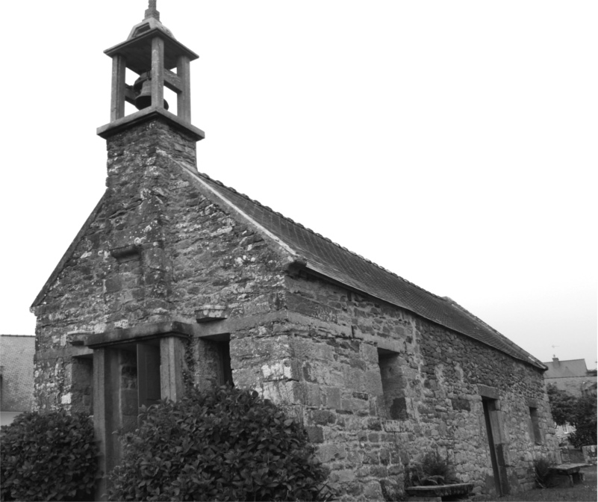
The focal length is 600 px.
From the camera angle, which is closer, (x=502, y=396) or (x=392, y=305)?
(x=392, y=305)

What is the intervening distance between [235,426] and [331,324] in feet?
7.42

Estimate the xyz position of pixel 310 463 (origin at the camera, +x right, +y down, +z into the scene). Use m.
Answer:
(0.14, 2.44, 6.84)

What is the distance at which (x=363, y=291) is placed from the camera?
9.14 metres

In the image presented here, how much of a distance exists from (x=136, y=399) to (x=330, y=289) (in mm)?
3209

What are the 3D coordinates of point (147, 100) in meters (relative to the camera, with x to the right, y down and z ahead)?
(-2.51, -2.49, 9.87)

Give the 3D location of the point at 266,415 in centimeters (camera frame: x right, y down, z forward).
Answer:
(-38, 191, 693)

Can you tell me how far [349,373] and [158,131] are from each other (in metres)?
4.69

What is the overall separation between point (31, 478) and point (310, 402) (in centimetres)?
395

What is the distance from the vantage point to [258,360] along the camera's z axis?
24.9ft

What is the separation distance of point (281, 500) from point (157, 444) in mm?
1595

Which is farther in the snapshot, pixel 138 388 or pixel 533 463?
pixel 533 463

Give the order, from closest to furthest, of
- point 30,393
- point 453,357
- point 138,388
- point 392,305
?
point 138,388
point 392,305
point 453,357
point 30,393

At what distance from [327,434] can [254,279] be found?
87.1 inches

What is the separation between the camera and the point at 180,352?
7969 mm

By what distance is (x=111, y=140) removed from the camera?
378 inches

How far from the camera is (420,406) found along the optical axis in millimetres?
10211

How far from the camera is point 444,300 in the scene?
1853 cm

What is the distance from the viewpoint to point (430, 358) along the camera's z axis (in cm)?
1105

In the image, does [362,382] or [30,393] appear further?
[30,393]

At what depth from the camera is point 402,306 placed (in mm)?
10297

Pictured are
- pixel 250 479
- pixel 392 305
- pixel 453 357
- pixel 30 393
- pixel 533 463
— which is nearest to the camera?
pixel 250 479

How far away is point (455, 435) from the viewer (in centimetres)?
1113
